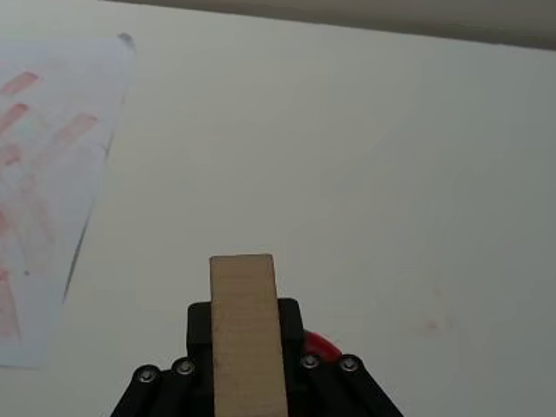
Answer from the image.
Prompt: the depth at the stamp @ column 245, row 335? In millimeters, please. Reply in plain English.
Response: Its depth is about 152 mm.

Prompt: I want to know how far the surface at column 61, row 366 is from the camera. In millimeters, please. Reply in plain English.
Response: It's roughly 223 mm from the lens.

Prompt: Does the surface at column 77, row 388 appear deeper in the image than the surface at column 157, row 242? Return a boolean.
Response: false

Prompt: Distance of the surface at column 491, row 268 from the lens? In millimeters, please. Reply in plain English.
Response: About 244 mm from the camera.

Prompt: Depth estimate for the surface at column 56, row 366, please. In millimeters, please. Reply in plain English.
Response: Looks like 223 mm.

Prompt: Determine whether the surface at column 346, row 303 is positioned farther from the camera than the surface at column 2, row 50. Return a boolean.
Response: false

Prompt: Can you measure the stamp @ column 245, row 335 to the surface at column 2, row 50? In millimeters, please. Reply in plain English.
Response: Approximately 260 mm.

